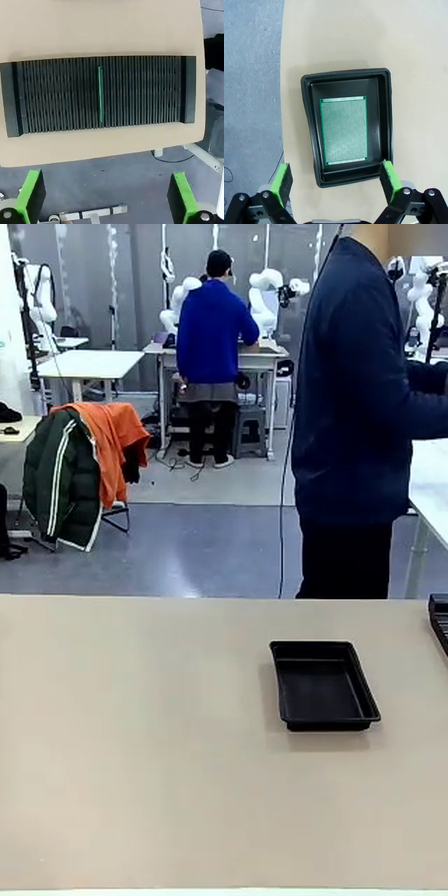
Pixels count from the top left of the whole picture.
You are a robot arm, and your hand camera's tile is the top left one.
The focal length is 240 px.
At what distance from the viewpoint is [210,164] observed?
3.113 feet

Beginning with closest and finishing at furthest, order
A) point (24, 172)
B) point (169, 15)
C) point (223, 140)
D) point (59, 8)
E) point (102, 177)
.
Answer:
point (59, 8), point (169, 15), point (223, 140), point (24, 172), point (102, 177)

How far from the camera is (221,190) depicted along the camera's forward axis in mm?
756

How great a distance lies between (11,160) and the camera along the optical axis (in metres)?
0.574

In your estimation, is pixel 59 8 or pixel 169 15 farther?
pixel 169 15

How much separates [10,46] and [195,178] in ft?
5.585

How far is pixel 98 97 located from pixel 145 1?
0.922 ft

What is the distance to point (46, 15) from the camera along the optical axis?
0.519 metres

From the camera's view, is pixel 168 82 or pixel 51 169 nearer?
pixel 168 82

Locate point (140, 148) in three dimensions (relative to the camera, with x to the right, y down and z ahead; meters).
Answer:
(0.079, 0.102, 0.635)

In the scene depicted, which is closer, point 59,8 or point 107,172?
point 59,8

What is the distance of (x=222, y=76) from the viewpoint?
1624 mm

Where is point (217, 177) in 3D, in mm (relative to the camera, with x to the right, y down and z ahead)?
(911, 560, 1801)

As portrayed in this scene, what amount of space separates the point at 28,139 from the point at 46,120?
79 millimetres

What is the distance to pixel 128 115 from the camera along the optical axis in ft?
1.927

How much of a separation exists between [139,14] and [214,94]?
1296 millimetres

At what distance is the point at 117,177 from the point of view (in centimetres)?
163.4

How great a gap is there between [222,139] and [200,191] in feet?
2.521

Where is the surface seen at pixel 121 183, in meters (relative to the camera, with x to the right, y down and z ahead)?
(0.069, 0.523, 1.649)

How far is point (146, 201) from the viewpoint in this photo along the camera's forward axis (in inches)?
67.91

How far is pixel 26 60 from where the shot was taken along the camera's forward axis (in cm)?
53.3

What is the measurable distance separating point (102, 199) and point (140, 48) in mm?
1350

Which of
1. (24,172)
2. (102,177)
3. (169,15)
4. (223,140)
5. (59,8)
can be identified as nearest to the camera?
(59,8)
